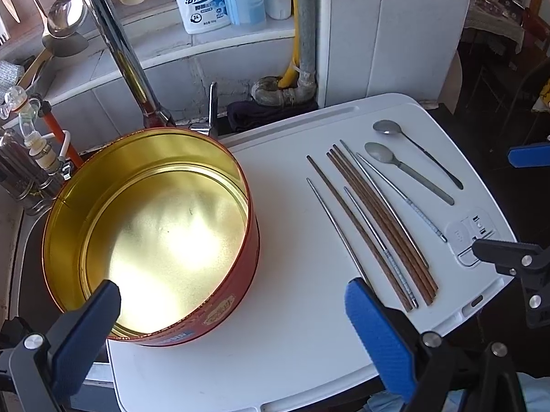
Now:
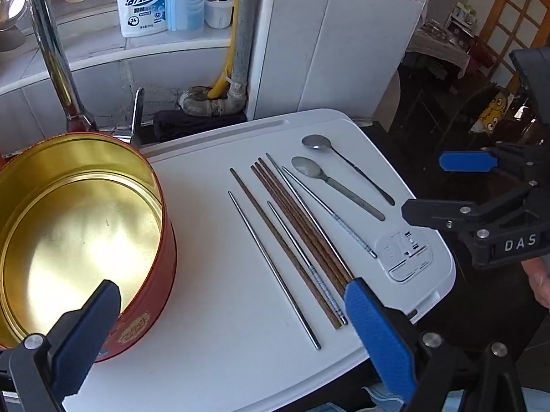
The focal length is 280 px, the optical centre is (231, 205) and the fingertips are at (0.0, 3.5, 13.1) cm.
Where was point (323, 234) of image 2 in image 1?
[397, 218]
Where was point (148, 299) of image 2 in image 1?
[234, 282]
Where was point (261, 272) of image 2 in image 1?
[338, 256]
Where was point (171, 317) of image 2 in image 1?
[253, 299]
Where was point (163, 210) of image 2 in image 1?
[248, 198]
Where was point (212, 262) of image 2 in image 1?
[293, 247]
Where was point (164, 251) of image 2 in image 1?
[250, 237]
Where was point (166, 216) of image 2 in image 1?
[251, 203]
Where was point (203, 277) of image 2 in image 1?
[285, 261]
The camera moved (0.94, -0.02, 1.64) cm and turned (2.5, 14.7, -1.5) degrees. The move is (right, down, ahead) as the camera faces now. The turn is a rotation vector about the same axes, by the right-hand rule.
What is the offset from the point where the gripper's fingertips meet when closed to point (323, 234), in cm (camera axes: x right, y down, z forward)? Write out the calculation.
Same point in image 1: (397, 218)
Lens distortion: too large to triangulate
Depth by eye ≈ 33.8 cm
Right of the camera ≈ 11.6 cm
Down from the camera ≈ 3.6 cm
From the fingertips = (right, down, depth) − fingertips = (11.6, 3.6, 33.8) − (0.0, 3.5, 13.1) = (11.6, 0.1, 20.7) cm
Is that point where the fingertips would close? no
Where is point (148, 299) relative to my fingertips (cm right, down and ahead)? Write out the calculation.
Same point in image 1: (234, 282)
Lens distortion: too large to triangulate
Depth by eye ≈ 23.0 cm
Right of the camera ≈ -7.3 cm
Down from the camera ≈ 8.3 cm
From the fingertips = (right, down, depth) − fingertips = (-7.3, 8.3, 23.0) − (0.0, 3.5, 13.1) = (-7.3, 4.8, 9.9) cm
Is that point where the fingertips would close? no
